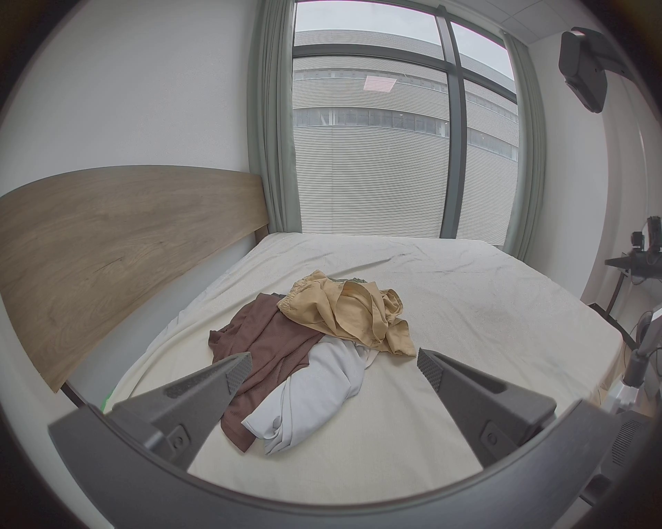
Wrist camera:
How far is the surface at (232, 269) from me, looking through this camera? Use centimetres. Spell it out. Seventy-eight centimetres
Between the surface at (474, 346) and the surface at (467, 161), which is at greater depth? The surface at (467, 161)
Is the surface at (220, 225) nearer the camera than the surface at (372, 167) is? Yep
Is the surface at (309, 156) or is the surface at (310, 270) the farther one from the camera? The surface at (309, 156)
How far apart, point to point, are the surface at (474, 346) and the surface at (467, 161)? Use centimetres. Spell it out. One hundred fifty-nine centimetres
